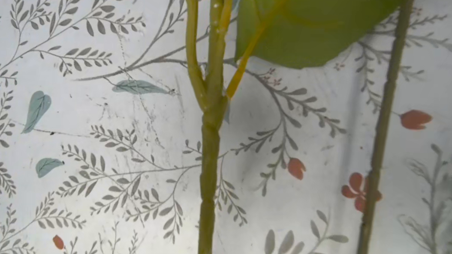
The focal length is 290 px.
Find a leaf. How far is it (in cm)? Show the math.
Position in the image: (41, 101)
Edge pixels: (28, 132), (44, 94)
Apparent size = √((44 - 28)² + (132 - 94)²) = 41 px
Physical size ≈ 2.8 cm
Distance = focal length · physical size / apparent size = 290 · 2.8 / 41 = 19.8 cm
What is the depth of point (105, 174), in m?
0.18
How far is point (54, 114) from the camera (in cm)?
19.9
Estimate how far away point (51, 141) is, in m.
0.20
